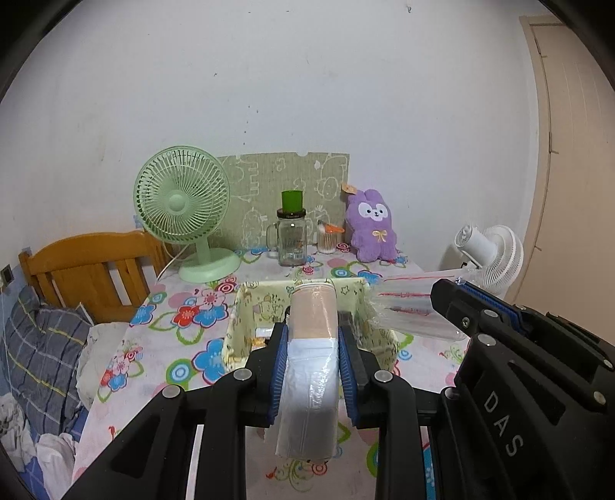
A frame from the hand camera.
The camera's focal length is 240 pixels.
Edge to edge, the purple plush bunny spans 0.126 m.
Of the green desk fan and the plastic-wrapped roll, the more distant from the viewpoint is the green desk fan.
